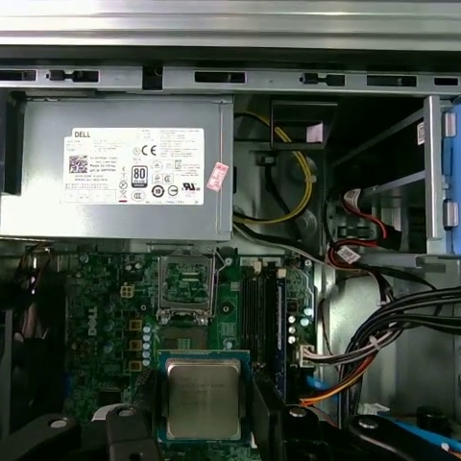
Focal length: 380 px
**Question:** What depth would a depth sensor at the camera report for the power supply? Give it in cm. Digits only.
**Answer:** 20.9

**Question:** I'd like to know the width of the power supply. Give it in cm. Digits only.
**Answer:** 7.9

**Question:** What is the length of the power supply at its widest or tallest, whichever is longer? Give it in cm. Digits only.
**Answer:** 11.2

